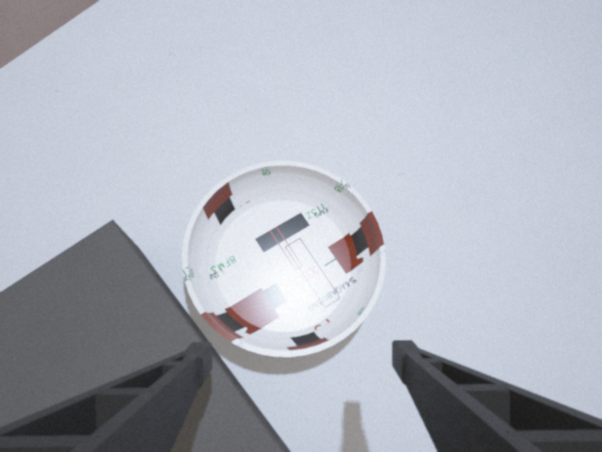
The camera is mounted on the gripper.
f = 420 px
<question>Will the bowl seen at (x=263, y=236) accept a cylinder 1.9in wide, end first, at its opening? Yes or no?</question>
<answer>Yes</answer>
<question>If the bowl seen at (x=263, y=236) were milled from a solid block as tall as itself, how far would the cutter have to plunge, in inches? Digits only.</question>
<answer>0.9</answer>
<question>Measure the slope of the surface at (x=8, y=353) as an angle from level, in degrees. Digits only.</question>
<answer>0</answer>
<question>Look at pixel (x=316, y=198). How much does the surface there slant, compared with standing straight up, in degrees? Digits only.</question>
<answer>40</answer>
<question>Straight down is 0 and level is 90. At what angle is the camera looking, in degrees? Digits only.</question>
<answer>21</answer>
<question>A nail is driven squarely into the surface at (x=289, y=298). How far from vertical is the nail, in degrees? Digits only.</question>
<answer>0</answer>
